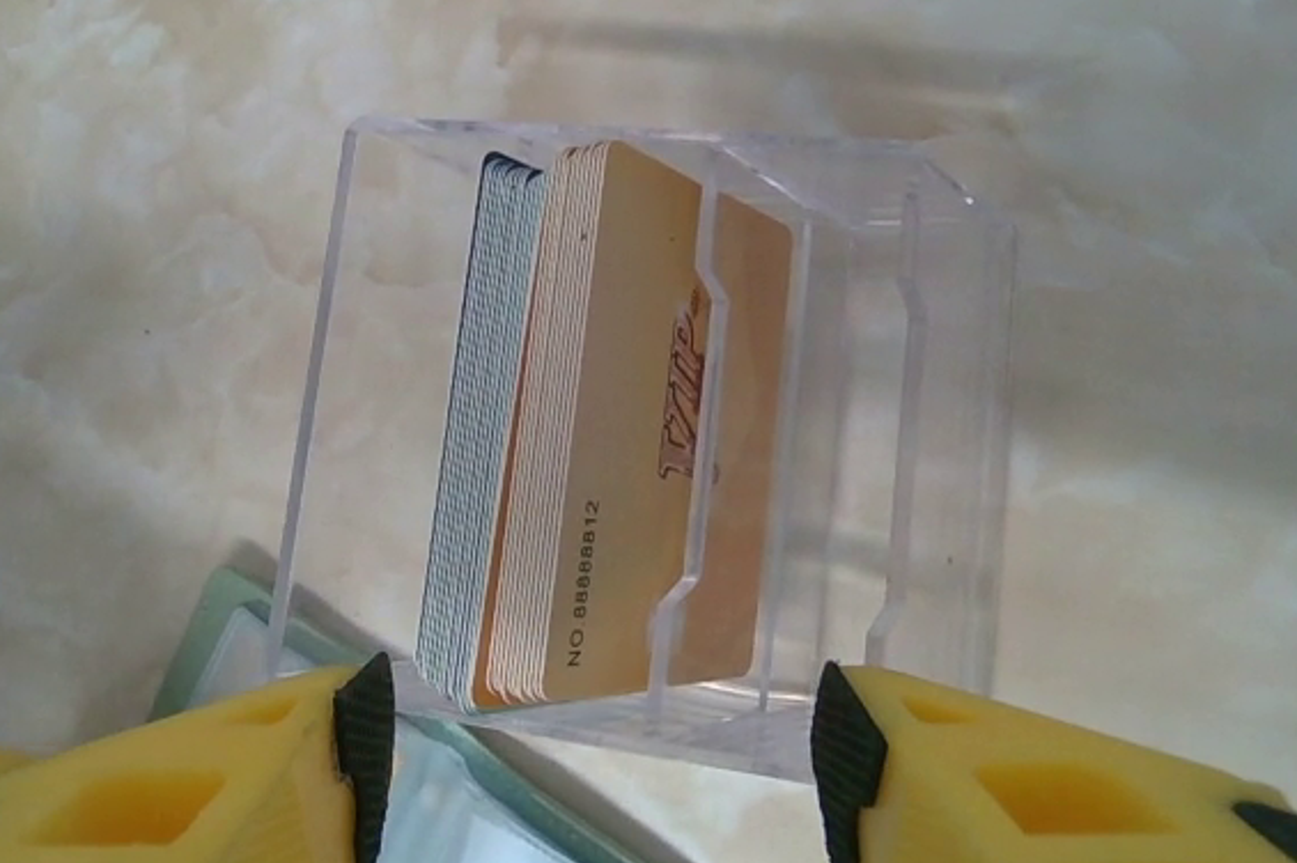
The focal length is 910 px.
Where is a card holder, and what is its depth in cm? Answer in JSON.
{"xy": [866, 485], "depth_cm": 18.6}
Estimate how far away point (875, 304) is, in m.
0.191
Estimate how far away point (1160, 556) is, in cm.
16.5
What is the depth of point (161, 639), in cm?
24.3
